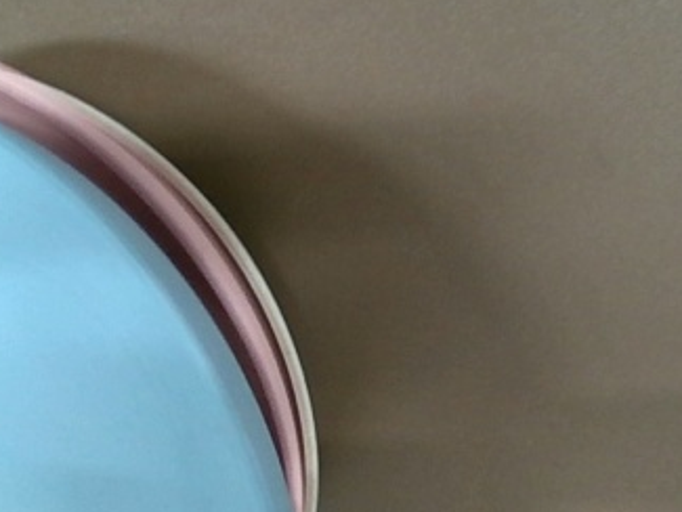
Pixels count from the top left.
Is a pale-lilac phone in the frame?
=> no
